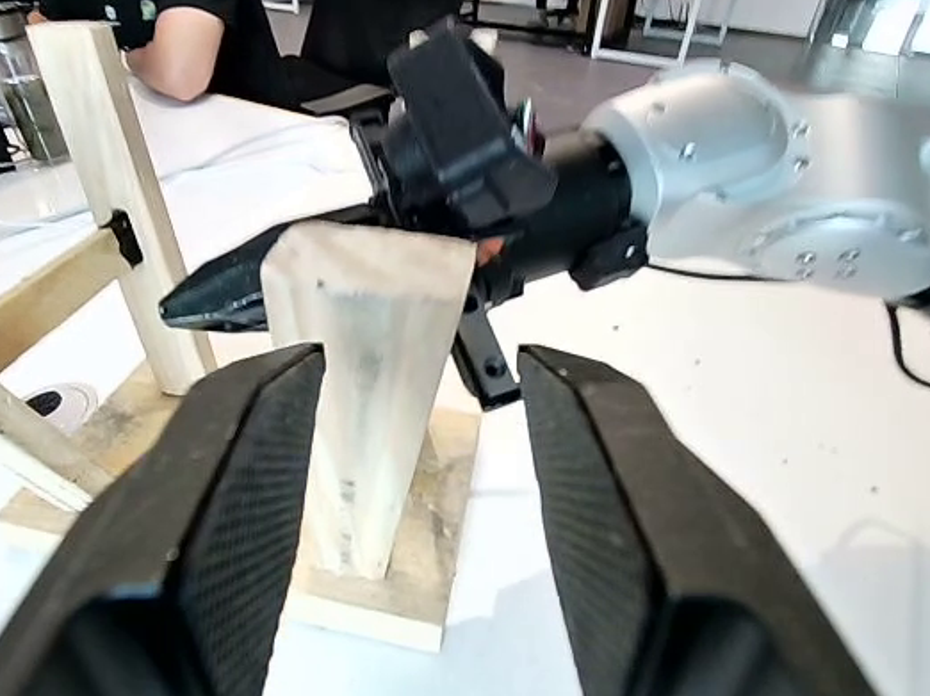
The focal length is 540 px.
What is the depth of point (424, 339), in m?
0.14
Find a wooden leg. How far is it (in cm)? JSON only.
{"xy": [79, 61], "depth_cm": 21.8}
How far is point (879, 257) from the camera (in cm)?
19.4
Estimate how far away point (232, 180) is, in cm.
67.3
